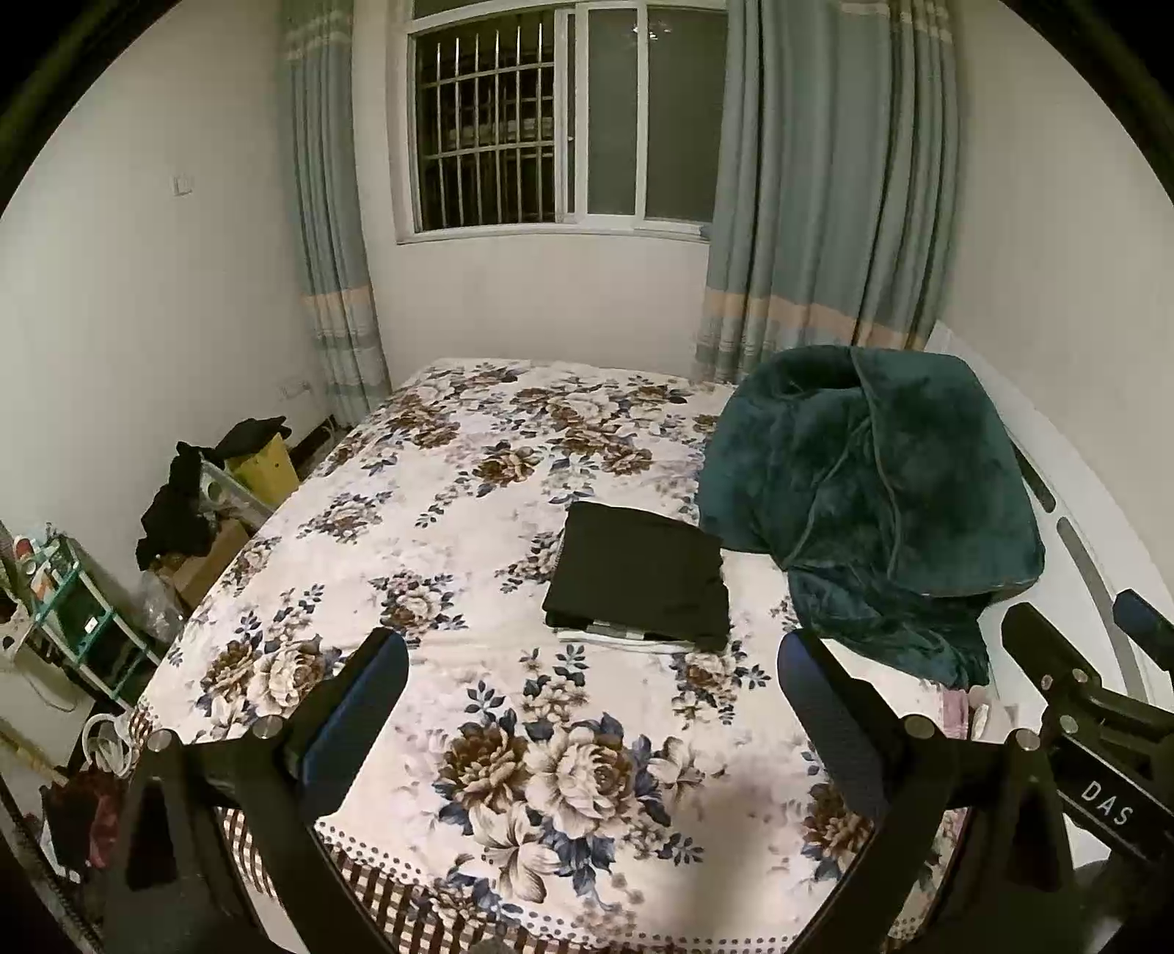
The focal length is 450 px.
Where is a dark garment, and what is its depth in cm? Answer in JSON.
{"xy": [629, 568], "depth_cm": 78.6}
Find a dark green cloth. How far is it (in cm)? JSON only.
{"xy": [870, 468], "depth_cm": 86.9}
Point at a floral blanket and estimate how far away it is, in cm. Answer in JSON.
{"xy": [577, 796], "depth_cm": 54.2}
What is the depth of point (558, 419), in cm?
131.7
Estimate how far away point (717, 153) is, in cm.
130.9
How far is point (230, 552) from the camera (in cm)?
118.8
